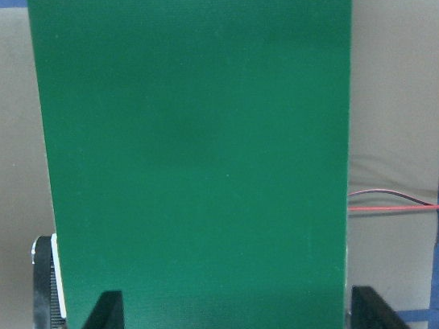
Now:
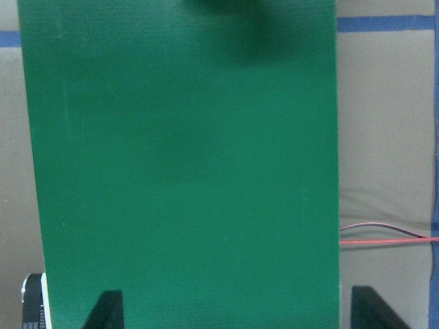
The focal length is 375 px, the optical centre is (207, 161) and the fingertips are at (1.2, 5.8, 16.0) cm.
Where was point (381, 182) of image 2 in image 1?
[389, 149]
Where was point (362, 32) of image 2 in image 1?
out of view
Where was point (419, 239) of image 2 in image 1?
[425, 206]
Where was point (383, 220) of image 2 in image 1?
[390, 187]
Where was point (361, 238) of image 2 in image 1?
[367, 205]
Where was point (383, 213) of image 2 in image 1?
[389, 180]
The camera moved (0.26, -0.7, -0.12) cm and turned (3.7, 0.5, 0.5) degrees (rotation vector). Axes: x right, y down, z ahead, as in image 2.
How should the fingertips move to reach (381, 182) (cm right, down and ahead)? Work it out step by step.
Match in image 1: (389, 149)
Lens distortion: small
Without the rotation = (389, 149) rotated by (-3.7, -0.5, -0.5) degrees = (385, 172)
Parallax in y = 172 − 182 = -10 px
Pixels from centre = 172 − 161 = 11 px
Depth = (focal length × move down − pixels from centre × move ahead) ÷ parallax = (375 × (-0.7) − 11 × (-0.12)) ÷ (-10) = (-262.5 − (-1.32)) ÷ (-10) = -261.18 ÷ (-10) = 26.1 cm
Right of the camera = (x − centre x) × depth ÷ focal length = (381 − 207) × 26.1 ÷ 375 = 12.1 cm
Down from the camera = (y − centre y) × depth ÷ focal length = (182 − 161) × 26.1 ÷ 375 = 1.5 cm
Offset = (right, down, depth) − fingertips = (12.1, 1.5, 26.1) − (1.2, 5.8, 16.0) = (10.9, -4.3, 10.1) cm
Between the fingers? no
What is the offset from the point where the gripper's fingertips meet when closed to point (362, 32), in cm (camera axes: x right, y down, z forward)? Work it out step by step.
Match in image 1: out of view, so can't triangulate
Depth by eye ≈ 25.0 cm
Right of the camera = (x − centre x) × depth ÷ focal length = (362 − 207) × 25.0 ÷ 375 = 10.3 cm
Down from the camera = (y − centre y) × depth ÷ focal length = (32 − 161) × 25.0 ÷ 375 = -8.6 cm
Offset = (right, down, depth) − fingertips = (10.3, -8.6, 25.0) − (1.2, 5.8, 16.0) = (9.1, -14.4, 9.0) cm
Between the fingers? no
